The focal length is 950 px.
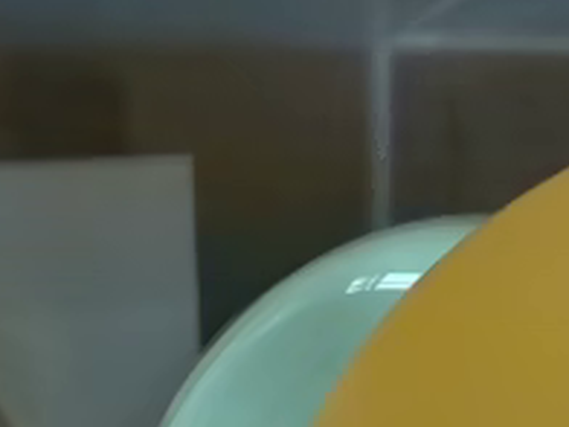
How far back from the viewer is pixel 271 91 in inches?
8.05

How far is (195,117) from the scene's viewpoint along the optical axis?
20.1 centimetres

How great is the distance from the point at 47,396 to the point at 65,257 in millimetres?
30

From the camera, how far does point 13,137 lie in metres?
0.192

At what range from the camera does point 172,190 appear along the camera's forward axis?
20.0cm

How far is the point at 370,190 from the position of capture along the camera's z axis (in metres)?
0.210

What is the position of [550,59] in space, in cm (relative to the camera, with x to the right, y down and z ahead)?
(6.1, -3.5, 21.9)

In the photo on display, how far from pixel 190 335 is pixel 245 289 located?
0.016 metres

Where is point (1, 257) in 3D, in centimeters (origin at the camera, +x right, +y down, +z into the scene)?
(-5.8, 0.9, 19.2)

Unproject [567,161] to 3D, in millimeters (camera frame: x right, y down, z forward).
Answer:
(66, -12, 221)

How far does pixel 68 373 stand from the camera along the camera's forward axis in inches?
7.75

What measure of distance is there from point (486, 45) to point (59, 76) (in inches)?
3.73

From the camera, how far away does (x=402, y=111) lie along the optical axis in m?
0.212

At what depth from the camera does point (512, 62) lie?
21.7 cm

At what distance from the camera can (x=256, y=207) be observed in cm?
20.5

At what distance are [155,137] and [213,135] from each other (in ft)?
0.040
